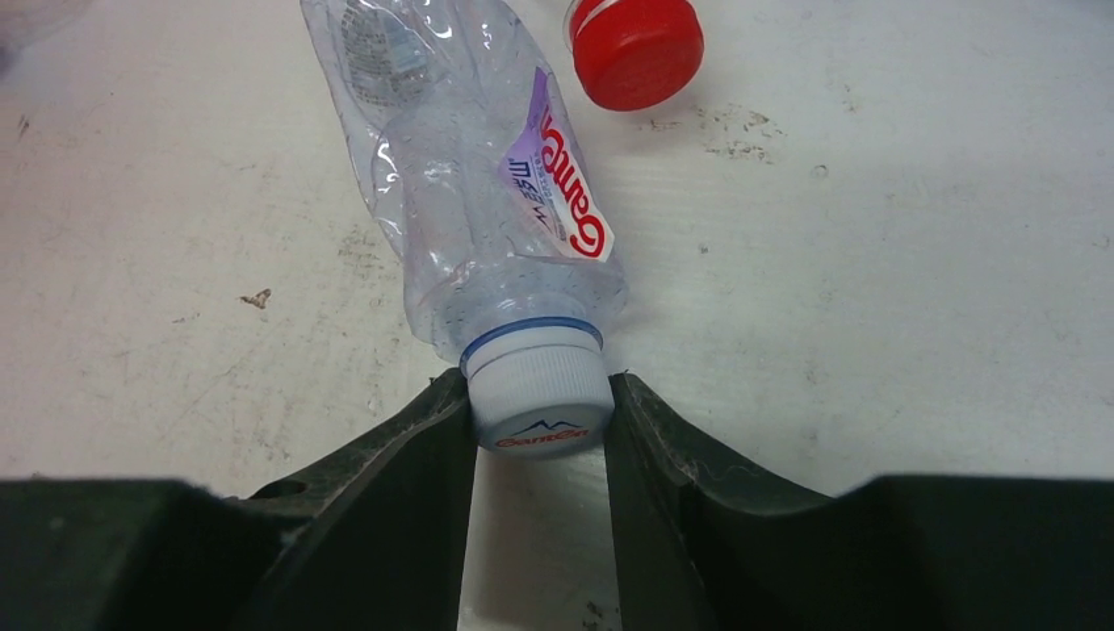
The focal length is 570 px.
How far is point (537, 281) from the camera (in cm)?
12.5
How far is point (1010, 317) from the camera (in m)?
0.137
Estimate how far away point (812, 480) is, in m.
0.137
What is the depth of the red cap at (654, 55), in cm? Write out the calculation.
Actual span ≈ 3.3 cm
Opposite edges: (573, 55), (703, 55)
Span in the image = 703 - 573 = 130 px
Distance = focal length · actual span / span in the image = 570 · 3.3 / 130 = 14.5 cm
